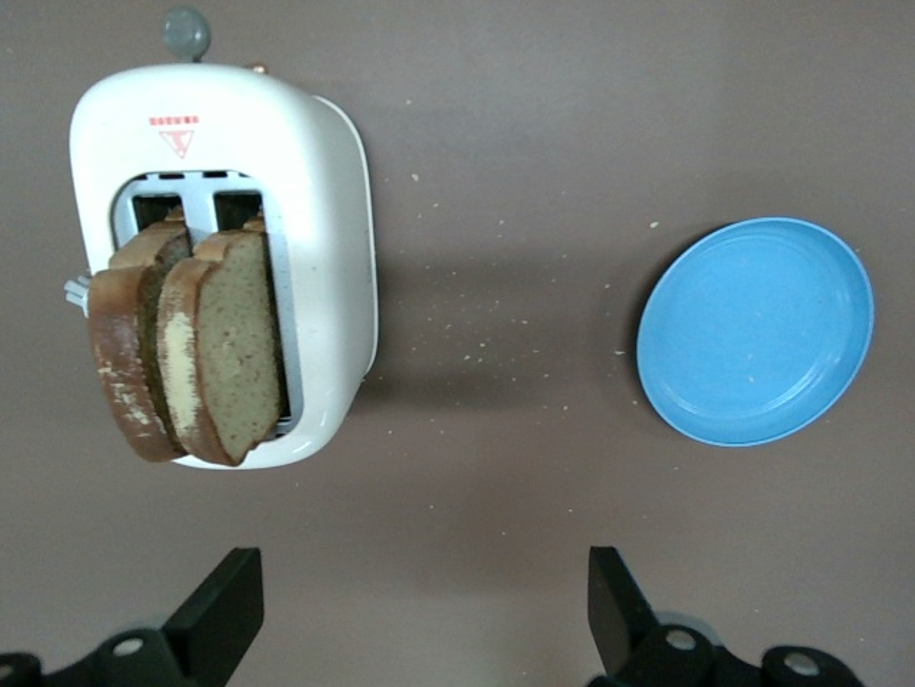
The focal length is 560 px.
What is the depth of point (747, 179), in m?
0.44
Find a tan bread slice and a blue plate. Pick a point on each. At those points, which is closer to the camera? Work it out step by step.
Tan bread slice: pixel (218, 321), depth: about 24.7 cm
Blue plate: pixel (758, 325), depth: about 47.5 cm
Depths: 24.7 < 47.5
Closer to the camera: tan bread slice
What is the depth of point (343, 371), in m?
0.33
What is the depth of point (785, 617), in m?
0.58
